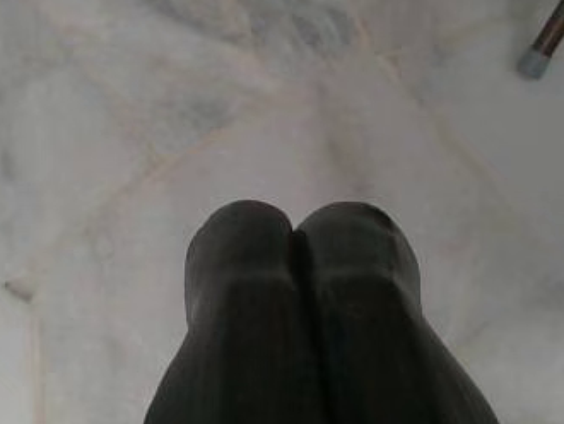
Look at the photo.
The estimated depth of point <190, 47> from the camera is 68.2 cm.
The estimated depth of point <530, 219> from the camera is 65.4 cm.
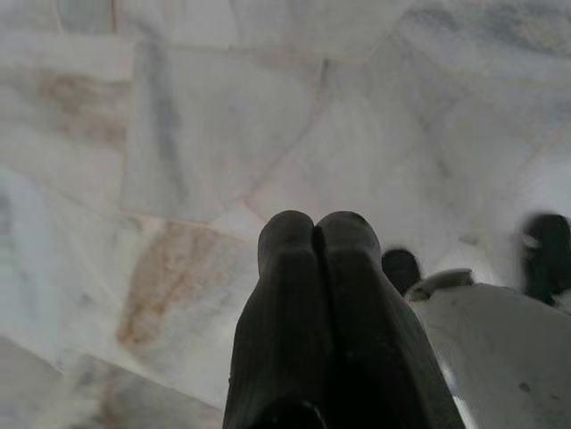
The estimated depth of point <136, 229> from the camera is 66.1 cm.
The estimated depth of point <235, 92> from the camera is 62.3 cm.
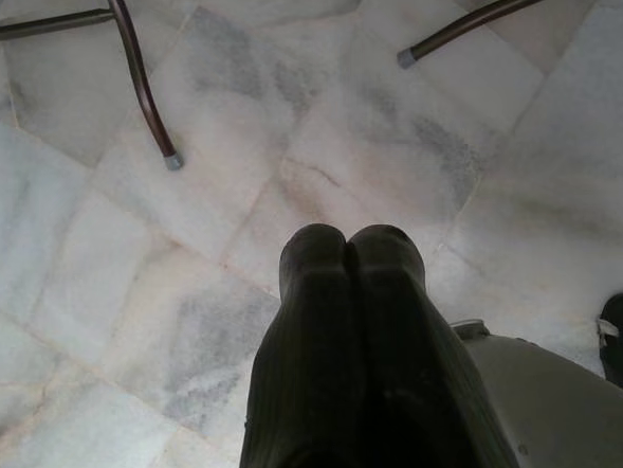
The estimated depth of point <169, 20> from the camera is 68.5 cm.
The estimated depth of point <603, 12> from the camera is 60.1 cm.
